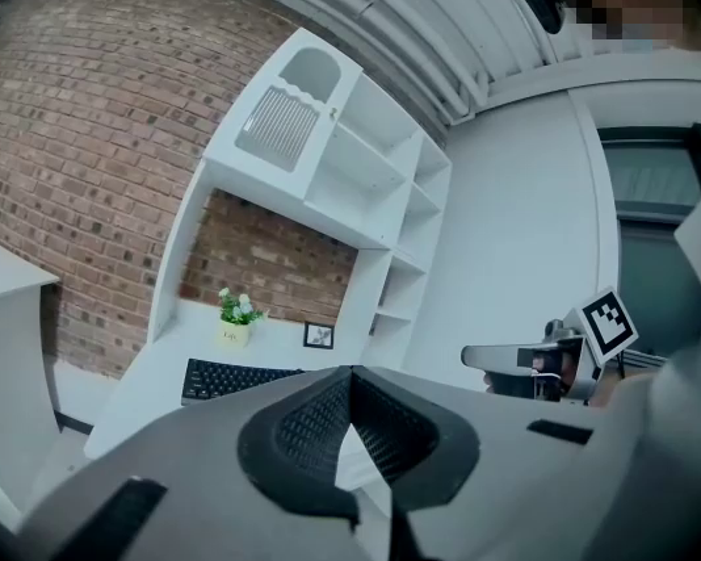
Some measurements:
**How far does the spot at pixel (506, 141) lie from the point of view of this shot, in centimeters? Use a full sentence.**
In this image, the depth of the spot at pixel (506, 141) is roughly 97.7 cm.

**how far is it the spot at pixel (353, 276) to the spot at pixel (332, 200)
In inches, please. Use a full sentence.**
The segment joining the spot at pixel (353, 276) and the spot at pixel (332, 200) has a length of 14.5 in.

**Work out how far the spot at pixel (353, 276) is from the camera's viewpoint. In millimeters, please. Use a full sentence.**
The camera sees the spot at pixel (353, 276) at a depth of 935 mm.

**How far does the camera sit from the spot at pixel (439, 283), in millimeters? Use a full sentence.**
From where the picture was taken, the spot at pixel (439, 283) is about 1206 mm away.

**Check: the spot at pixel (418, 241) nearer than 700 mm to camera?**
no

